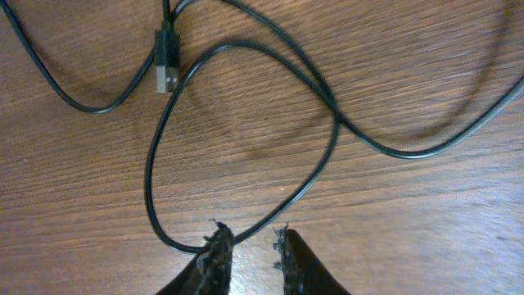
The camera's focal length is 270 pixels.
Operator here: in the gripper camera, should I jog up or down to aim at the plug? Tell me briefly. In the picture, up.
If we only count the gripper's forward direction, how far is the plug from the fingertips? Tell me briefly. 7.1 cm in the pointing direction.
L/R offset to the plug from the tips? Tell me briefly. Approximately 4.7 cm left.
